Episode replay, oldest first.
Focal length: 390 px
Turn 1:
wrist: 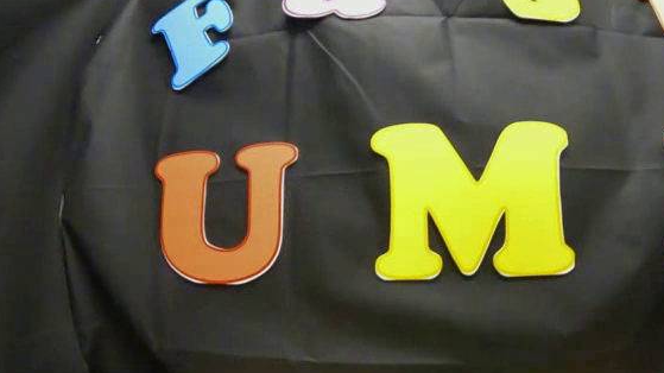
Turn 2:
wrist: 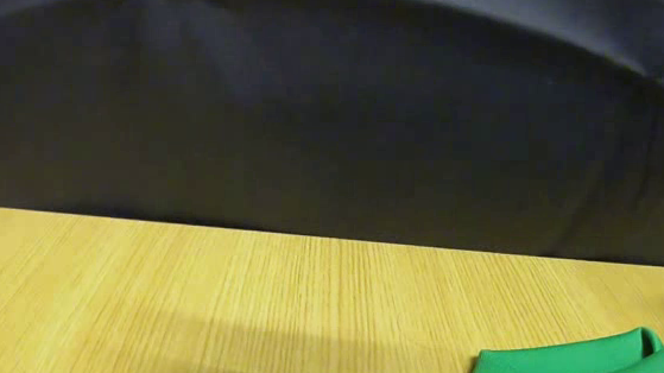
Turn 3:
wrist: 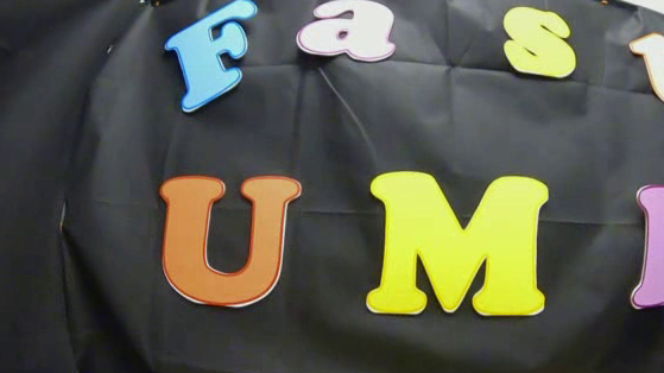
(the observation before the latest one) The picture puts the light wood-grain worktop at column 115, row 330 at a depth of 14 centimeters.
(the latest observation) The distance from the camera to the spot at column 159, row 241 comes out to 76 centimeters.
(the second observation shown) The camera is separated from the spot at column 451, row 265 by 21 centimeters.
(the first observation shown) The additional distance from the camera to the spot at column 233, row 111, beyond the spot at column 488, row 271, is 20 centimeters.
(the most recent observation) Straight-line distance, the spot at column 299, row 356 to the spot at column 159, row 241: 41 centimeters.
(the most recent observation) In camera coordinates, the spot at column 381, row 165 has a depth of 71 centimeters.
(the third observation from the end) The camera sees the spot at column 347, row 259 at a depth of 60 centimeters.
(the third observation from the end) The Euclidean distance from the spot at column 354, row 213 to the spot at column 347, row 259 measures 9 centimeters.
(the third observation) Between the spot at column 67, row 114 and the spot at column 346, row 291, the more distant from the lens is the spot at column 67, row 114.
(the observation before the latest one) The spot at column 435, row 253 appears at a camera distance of 22 centimeters.
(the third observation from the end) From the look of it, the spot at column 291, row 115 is 71 centimeters from the camera.
